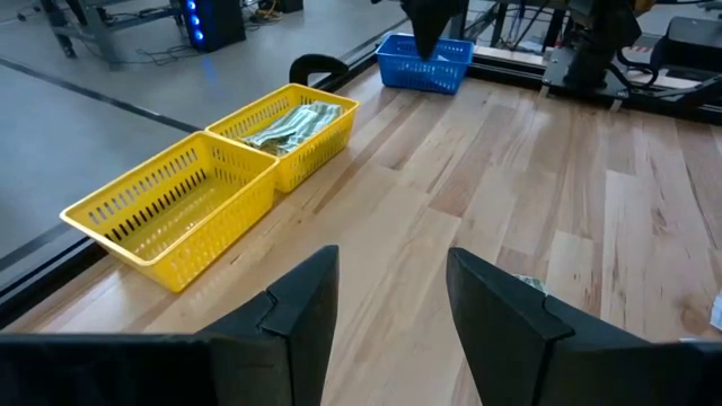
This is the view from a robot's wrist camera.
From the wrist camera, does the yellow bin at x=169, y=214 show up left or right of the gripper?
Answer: Left
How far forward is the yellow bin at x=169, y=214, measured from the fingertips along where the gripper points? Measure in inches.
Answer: Approximately 10 inches
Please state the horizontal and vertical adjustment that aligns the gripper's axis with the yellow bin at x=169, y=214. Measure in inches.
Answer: Left by 8 inches, then down by 3 inches
